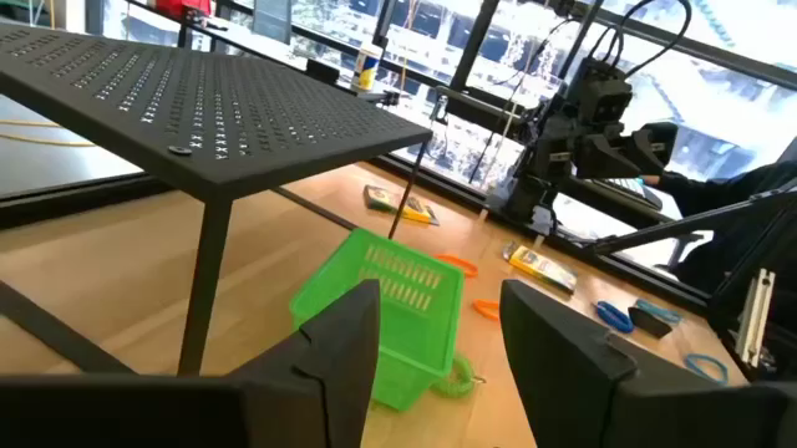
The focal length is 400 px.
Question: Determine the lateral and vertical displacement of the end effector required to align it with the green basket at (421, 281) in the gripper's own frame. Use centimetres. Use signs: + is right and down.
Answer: (0.8, 12.8)

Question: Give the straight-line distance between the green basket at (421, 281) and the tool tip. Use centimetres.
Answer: 28.5

